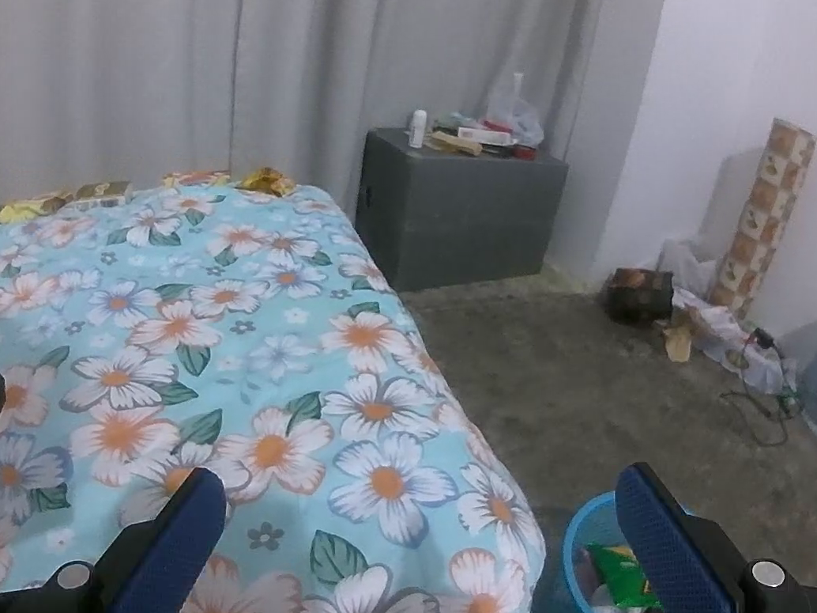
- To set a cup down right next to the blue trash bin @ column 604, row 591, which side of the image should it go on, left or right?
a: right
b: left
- a
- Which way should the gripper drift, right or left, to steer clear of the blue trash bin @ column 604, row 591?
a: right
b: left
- b
